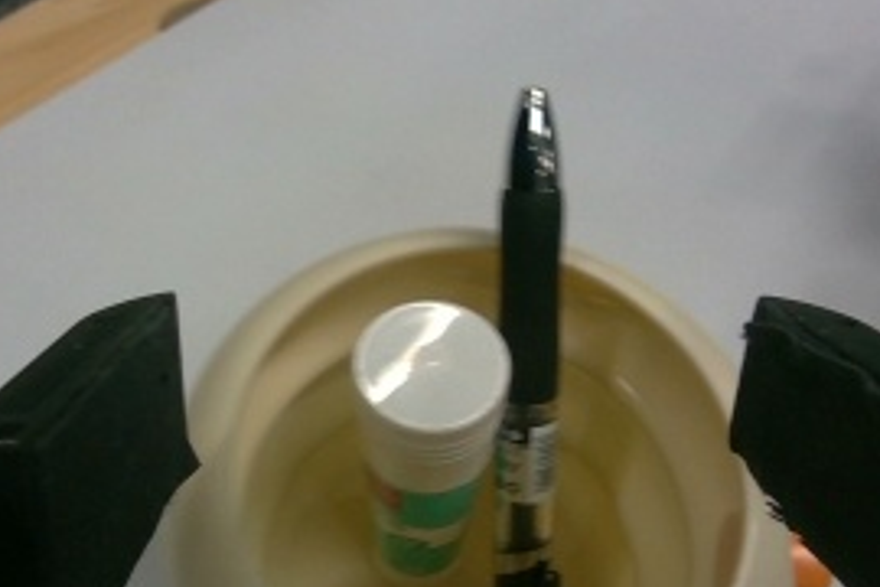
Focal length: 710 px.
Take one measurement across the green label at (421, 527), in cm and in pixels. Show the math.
Actual size ≈ 1.7 cm
Endpoints: (378, 526), (459, 528)
Size in the image = √((459 - 378)² + (528 - 526)²) = 81 px
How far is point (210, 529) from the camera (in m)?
0.103
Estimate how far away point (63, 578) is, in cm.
6.7
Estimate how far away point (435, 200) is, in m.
0.274
